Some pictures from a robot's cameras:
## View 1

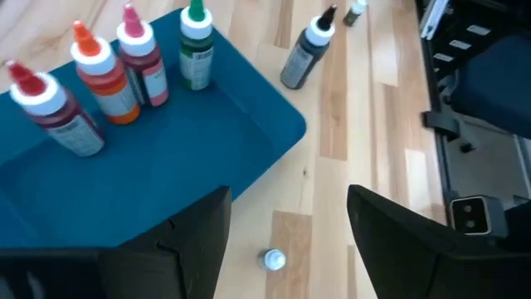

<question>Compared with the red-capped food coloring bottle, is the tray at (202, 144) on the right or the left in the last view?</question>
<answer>right</answer>
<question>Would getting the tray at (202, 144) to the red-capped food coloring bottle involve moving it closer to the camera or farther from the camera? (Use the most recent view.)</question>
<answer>closer</answer>
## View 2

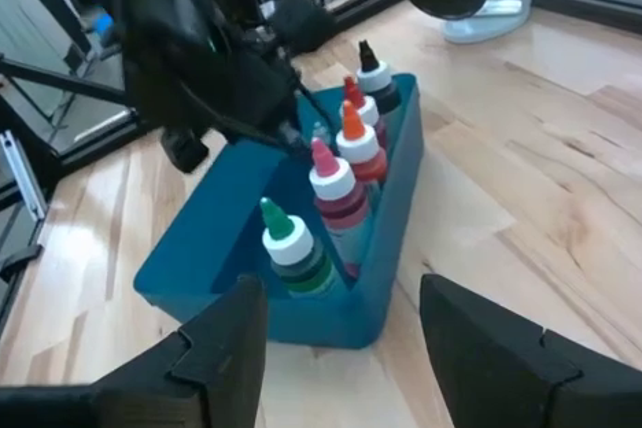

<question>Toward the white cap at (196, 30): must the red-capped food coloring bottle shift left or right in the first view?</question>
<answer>right</answer>
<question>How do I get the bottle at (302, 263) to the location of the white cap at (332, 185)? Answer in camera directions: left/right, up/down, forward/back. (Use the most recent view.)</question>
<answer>right by 1.8 centimetres / up by 4.6 centimetres / forward by 0.7 centimetres</answer>
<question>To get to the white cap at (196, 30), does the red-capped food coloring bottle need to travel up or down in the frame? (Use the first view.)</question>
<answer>up</answer>
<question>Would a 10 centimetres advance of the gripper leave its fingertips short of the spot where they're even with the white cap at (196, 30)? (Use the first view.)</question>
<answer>yes</answer>
